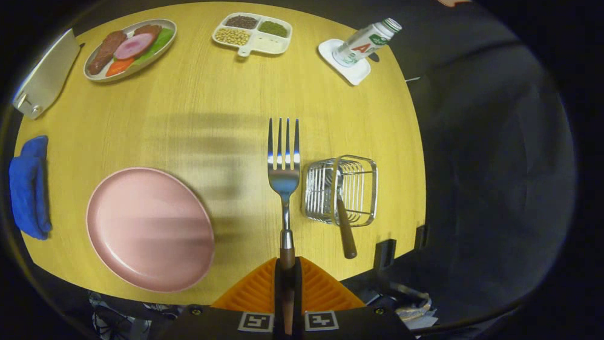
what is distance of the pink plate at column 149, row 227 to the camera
Around 21.4 centimeters.
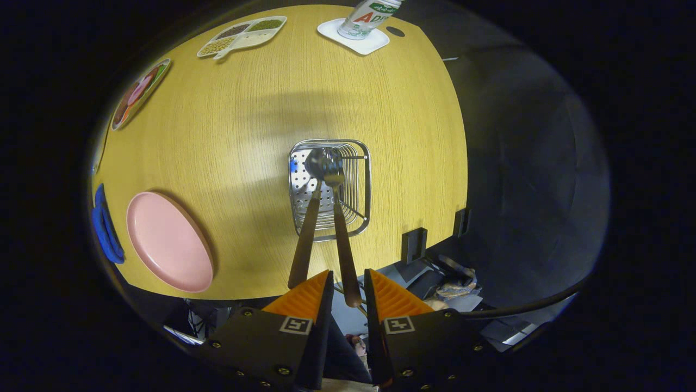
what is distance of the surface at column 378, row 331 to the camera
Around 6.4 centimeters.
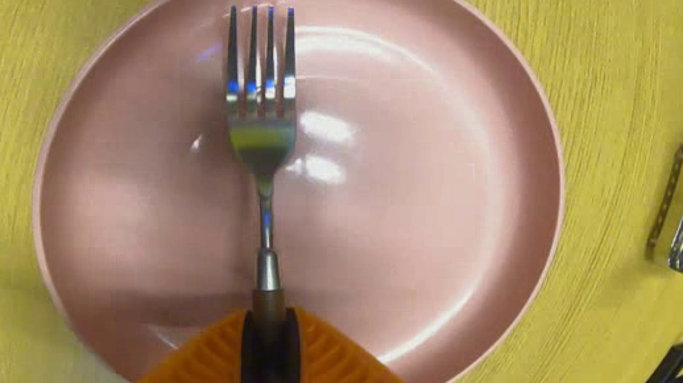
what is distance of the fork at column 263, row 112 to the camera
Around 14.1 centimeters.
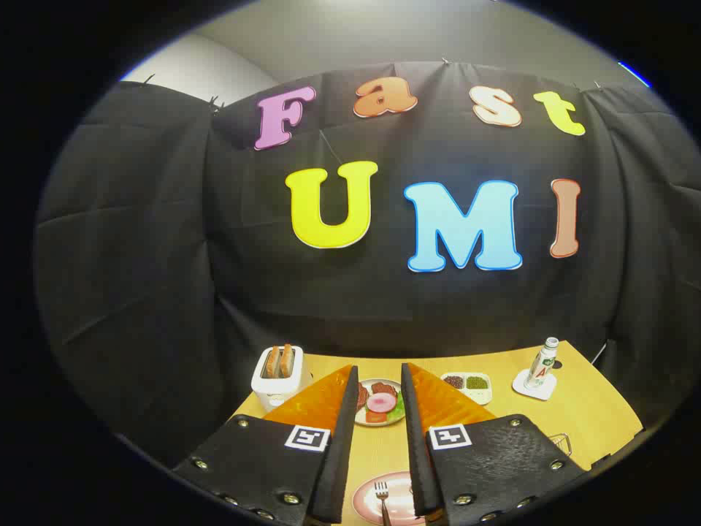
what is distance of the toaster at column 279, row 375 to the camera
Around 48.3 centimeters.
